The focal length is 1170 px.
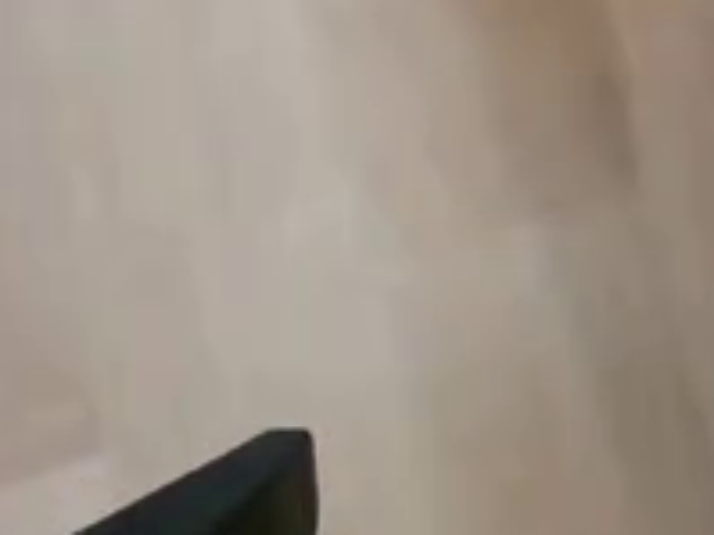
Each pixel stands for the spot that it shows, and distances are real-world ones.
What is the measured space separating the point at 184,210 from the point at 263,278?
0.056ft

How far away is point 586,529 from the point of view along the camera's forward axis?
0.181 meters

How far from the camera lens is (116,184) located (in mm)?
199

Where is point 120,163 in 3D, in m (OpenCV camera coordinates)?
(-0.037, -0.017, 0.200)

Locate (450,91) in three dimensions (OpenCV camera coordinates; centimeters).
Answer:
(1.6, -2.9, 19.3)

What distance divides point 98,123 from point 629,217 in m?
0.088

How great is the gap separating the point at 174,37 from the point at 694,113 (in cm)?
8.7

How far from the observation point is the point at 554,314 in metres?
0.186

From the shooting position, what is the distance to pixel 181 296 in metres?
0.196

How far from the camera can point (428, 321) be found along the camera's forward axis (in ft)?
0.620

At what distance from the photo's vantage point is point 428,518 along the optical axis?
0.185 m

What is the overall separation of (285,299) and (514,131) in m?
0.046

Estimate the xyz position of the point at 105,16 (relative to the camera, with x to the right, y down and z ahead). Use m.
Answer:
(-0.040, -0.041, 0.203)

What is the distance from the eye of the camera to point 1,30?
205 mm

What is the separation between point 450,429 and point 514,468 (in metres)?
0.012

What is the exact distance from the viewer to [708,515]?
0.178m

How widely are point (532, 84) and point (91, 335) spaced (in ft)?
0.267

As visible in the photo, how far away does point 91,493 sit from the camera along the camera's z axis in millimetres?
194
